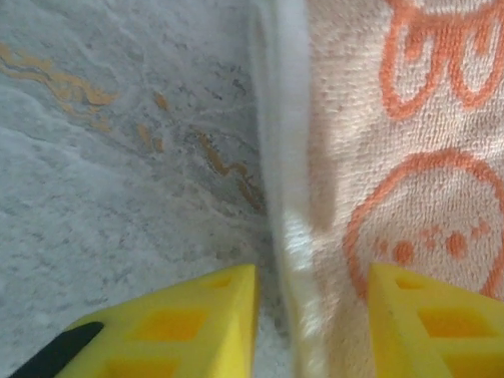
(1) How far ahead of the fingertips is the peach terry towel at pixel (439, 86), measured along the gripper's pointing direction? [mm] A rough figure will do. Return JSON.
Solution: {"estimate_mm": 25}
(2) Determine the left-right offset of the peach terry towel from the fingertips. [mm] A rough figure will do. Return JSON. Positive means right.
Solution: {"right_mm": 31}
